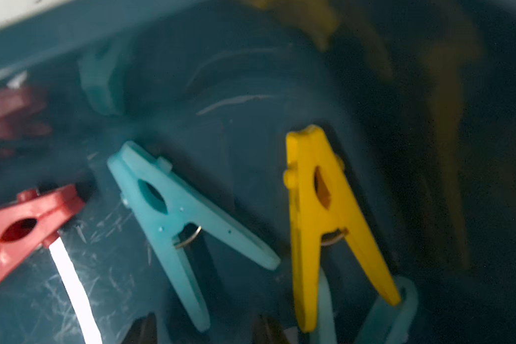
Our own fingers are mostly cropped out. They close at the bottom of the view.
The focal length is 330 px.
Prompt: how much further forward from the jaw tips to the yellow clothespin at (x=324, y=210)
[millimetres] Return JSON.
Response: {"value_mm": 18}

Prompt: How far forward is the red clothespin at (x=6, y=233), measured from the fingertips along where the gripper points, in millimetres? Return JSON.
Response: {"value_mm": 14}

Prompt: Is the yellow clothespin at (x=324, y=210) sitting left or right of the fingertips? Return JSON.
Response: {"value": "right"}

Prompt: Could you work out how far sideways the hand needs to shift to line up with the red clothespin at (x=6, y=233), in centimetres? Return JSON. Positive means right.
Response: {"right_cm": -6.0}

